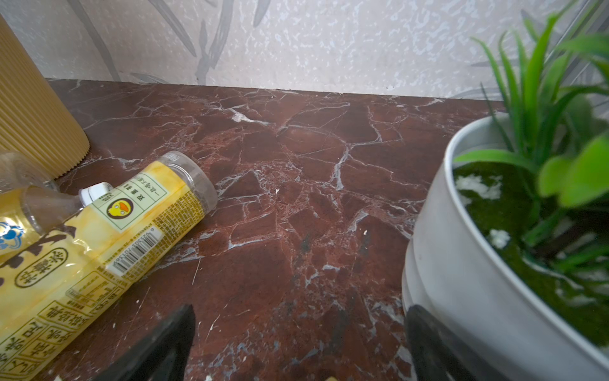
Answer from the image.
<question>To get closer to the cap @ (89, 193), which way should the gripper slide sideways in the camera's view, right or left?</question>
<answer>Left</answer>
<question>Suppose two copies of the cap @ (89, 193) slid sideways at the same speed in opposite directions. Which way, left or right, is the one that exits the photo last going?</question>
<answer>Right</answer>
